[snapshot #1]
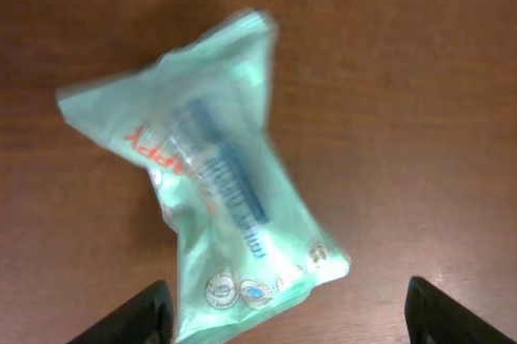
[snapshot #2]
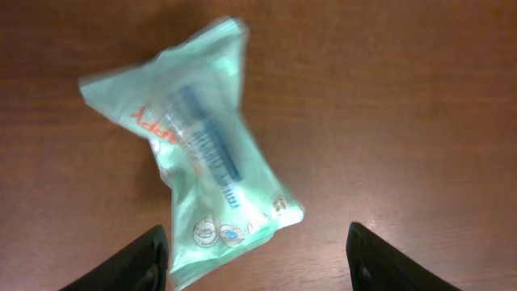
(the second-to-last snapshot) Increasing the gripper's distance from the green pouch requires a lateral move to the right.
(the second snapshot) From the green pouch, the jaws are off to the right as seen in the photo.
